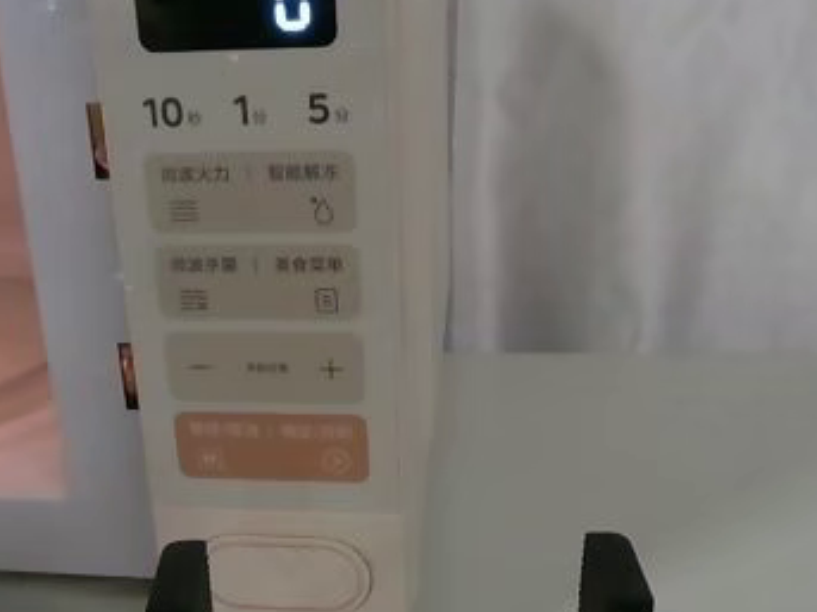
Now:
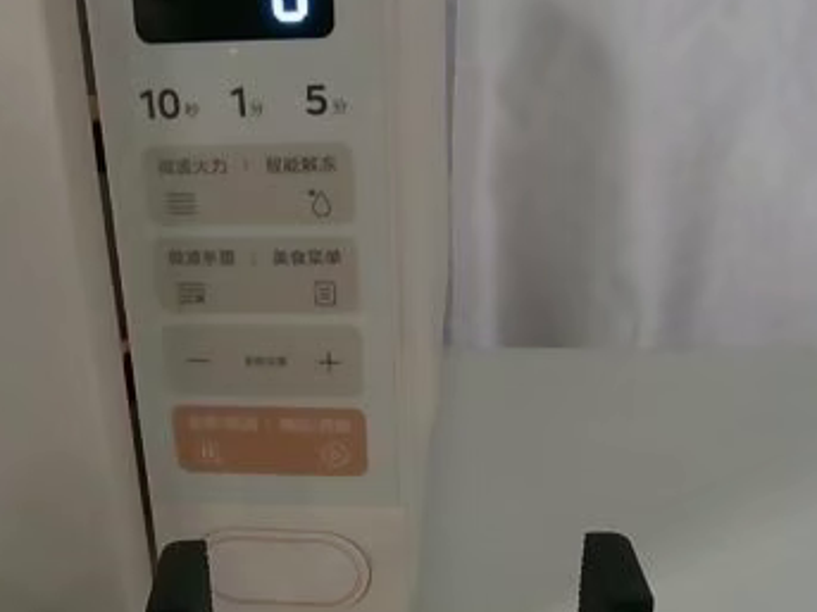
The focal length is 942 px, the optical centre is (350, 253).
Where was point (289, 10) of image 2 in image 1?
[292, 19]
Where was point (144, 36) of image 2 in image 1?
[147, 45]
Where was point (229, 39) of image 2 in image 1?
[232, 48]
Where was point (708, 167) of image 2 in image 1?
[708, 173]
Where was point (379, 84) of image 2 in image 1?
[381, 92]
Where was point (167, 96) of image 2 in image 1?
[170, 104]
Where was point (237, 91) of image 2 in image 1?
[239, 99]
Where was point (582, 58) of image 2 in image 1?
[582, 64]
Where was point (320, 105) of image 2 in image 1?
[322, 114]
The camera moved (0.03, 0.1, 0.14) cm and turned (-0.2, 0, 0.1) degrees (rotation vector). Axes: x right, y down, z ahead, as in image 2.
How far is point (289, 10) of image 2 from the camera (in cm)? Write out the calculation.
In image 1: (292, 19)
Lens distortion: small
With the camera's turn undone = (292, 19) rotated by (0.2, 0, -0.1) degrees = (292, 16)
Disparity in y = 16 - 10 = 6 px, too small to triangulate
Depth ≈ 23.9 cm
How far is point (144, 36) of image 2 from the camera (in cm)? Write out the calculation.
In image 1: (147, 45)
Lens distortion: small
With the camera's turn undone = (147, 45) rotated by (0.2, 0, -0.1) degrees = (146, 42)
Disparity in y = 42 - 36 = 6 px, too small to triangulate
Depth ≈ 24.5 cm
